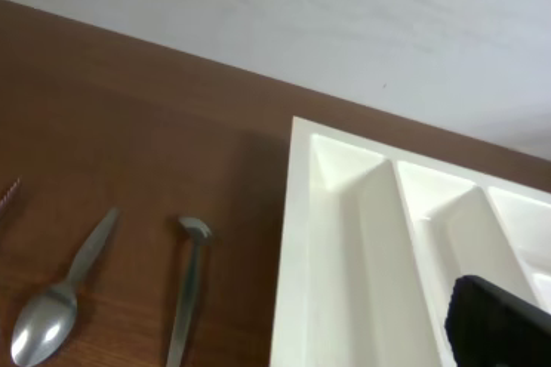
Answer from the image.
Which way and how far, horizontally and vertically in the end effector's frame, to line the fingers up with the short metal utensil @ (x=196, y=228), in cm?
Move the gripper 2.2 centimetres to the left and 14.6 centimetres down.

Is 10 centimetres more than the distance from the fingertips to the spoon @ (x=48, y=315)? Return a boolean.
false

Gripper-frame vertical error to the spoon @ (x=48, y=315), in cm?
The TCP, moving up or down in the end effector's frame to center on the spoon @ (x=48, y=315), needs to go 12.7 centimetres down.

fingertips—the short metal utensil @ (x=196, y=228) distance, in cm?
It's 26.2 centimetres.

